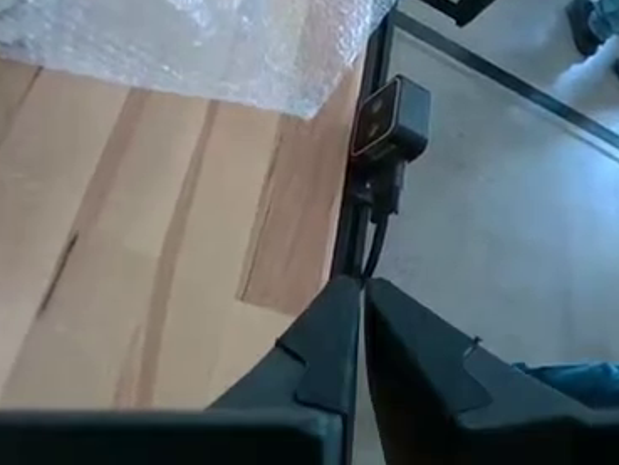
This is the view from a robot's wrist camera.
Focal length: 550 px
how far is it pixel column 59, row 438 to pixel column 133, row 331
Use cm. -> 23.9cm
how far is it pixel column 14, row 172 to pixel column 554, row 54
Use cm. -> 207.6cm
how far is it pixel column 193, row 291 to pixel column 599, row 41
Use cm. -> 227.0cm
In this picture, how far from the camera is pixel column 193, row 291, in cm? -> 28.0cm
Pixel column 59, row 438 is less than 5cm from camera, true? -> yes
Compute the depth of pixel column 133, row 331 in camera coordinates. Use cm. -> 26.1cm
